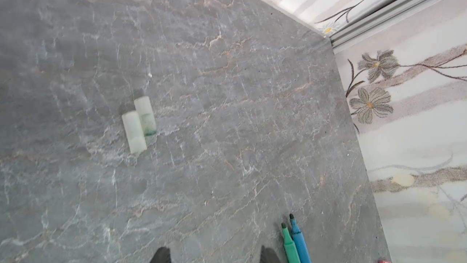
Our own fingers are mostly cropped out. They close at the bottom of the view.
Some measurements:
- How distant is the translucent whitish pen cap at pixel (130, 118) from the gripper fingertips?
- Approx. 0.165 m.
